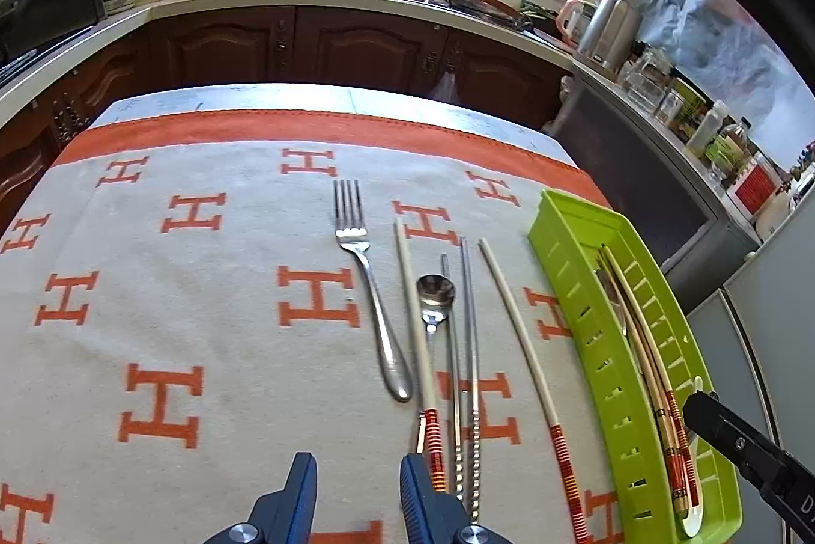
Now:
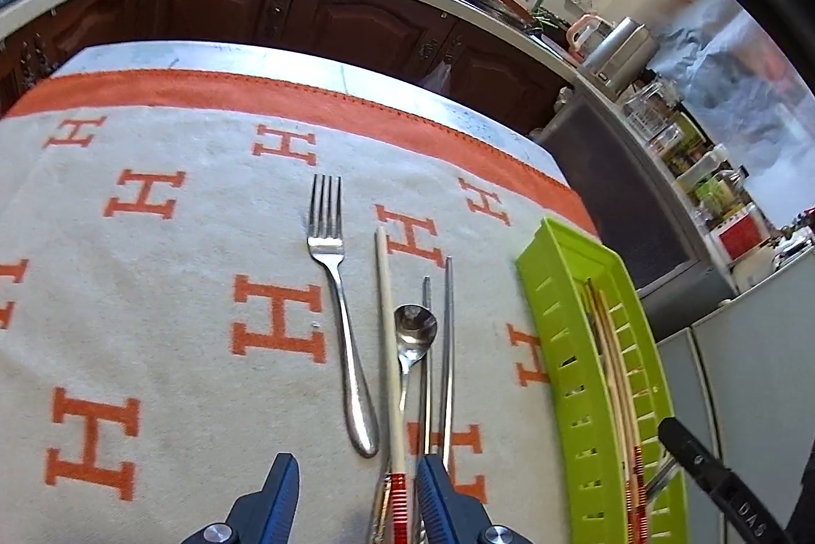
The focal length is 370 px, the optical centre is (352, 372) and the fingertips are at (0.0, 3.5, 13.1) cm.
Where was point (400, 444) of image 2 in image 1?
[431, 391]
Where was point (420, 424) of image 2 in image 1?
[449, 373]
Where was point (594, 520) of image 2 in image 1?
[630, 458]
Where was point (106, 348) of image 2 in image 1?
[171, 330]
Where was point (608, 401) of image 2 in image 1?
[626, 345]
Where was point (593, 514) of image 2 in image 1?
[629, 452]
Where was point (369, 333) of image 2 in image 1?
[396, 302]
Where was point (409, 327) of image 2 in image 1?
[431, 291]
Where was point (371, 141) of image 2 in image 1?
[382, 150]
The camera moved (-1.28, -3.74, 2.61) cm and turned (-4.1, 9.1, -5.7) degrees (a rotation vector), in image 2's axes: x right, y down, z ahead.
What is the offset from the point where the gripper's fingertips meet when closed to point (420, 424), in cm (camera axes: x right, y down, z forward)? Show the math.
Same point in image 1: (449, 373)
Lens distortion: small
Without the rotation = (449, 373) rotated by (4.1, -9.1, 5.7) degrees = (389, 353)
Shift in y = 353 - 424 = -71 px
Pixels from centre = 353 - 372 = -19 px
Depth = (focal length * move down - pixels from centre * move ahead) / shift = (370 * (-3.74) - (-19) * 2.61) / (-71) = (-1383.8 - (-49.59)) / (-71) = -1334.21 / (-71) = 18.8 cm
Right of the camera = (x - centre x) * depth / focal length = (420 - 352) * 18.8 / 370 = 3.5 cm
Down from the camera = (y - centre y) * depth / focal length = (424 - 372) * 18.8 / 370 = 2.6 cm
Offset = (right, down, depth) - fingertips = (3.5, 2.6, 18.8) - (0.0, 3.5, 13.1) = (3.5, -0.9, 5.7) cm
If I closed now, would that point be between the fingertips? no
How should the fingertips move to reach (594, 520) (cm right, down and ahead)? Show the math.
Same point in image 1: (630, 458)
Lens distortion: too large to triangulate
Depth ~ 17.9 cm
Right of the camera ~ 14.9 cm
Down from the camera ~ 9.1 cm
Offset = (right, down, depth) - fingertips = (14.9, 9.1, 17.9) - (0.0, 3.5, 13.1) = (14.9, 5.6, 4.8) cm
If I closed now, would that point be between the fingertips? no
